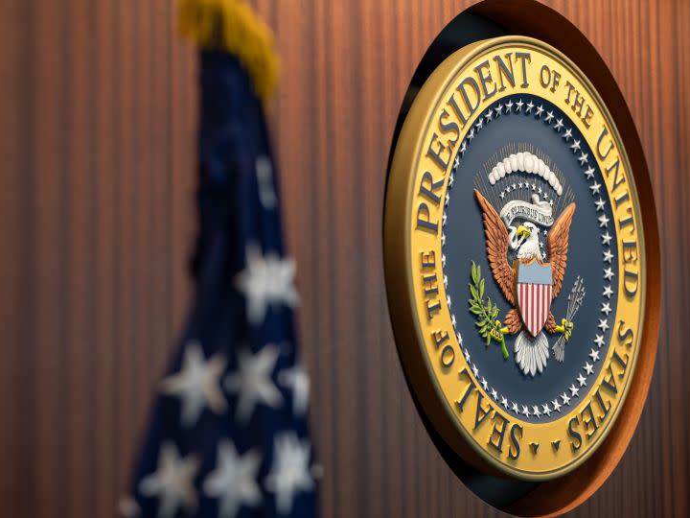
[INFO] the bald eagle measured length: 0.26m.
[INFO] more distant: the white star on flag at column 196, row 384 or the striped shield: The striped shield.
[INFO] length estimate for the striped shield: 0.10m.
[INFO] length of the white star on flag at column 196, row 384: 0.08m.
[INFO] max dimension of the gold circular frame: 0.54m.
